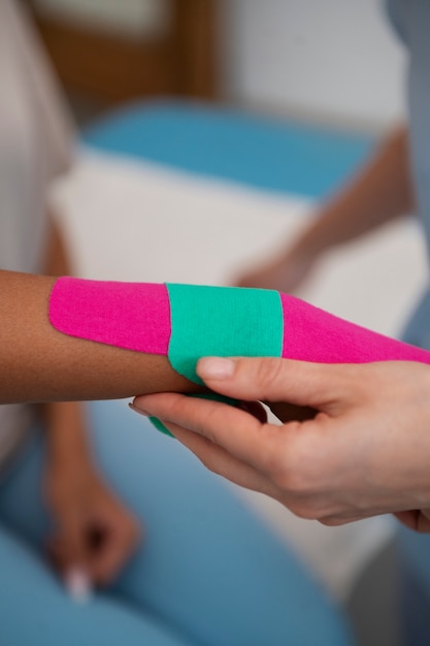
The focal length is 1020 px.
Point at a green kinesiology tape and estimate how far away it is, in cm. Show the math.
Location: (222, 324)
Edges: (171, 329), (283, 318)
Apparent span = √((283 - 171)² + (329 - 318)²) = 113 px
Actual span ≈ 5.0 cm
Depth = focal length × actual span / apparent span = 1020 × 5.0 / 113 = 45.1 cm
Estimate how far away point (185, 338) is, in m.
0.46
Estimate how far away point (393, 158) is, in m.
0.65
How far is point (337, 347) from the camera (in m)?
0.47
